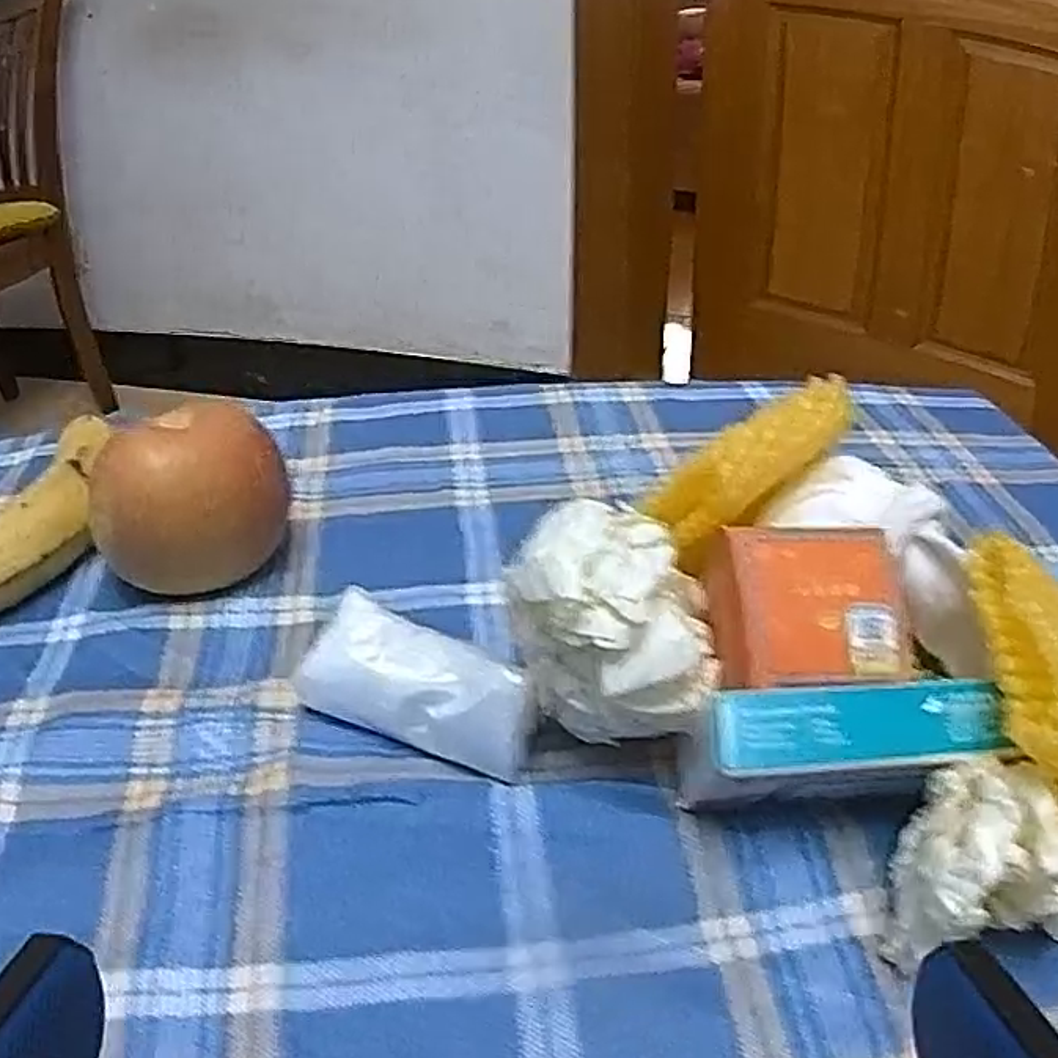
To reach the apple from the image centre, should the gripper move towards or away from the image's left edge?
1. towards
2. away from
-> 1. towards
If the apple were knocked directly away from the white tissue pack, would it slide toward the right or left edge of the picture?
1. left
2. right
-> 1. left
If you cut the picture in two and binned the half with the part of the teal box seen at (841,727), which half, left or right, did you bin?
1. left
2. right
-> 2. right
If the camera swivels sideways, in which direction, left or right, does the orange box seen at (819,609) get centred before it is lost?
1. right
2. left
-> 1. right
Going by the picture, should the teal box seen at (841,727) be shifted right or left to make it more off-centre?
1. left
2. right
-> 2. right
